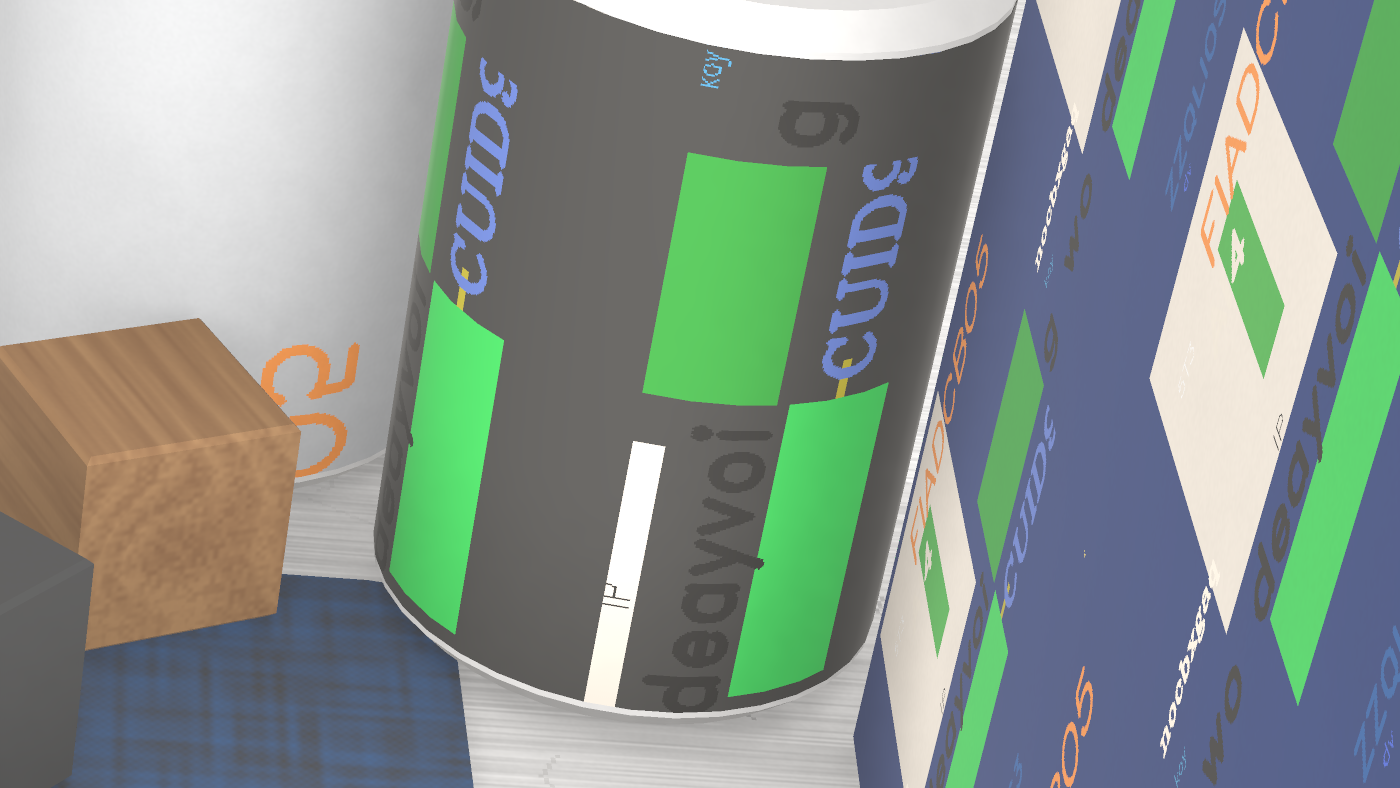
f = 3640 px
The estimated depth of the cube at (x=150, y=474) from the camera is 19 inches.
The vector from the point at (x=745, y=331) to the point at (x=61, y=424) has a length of 4 inches.
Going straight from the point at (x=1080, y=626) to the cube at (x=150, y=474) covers 6 inches.
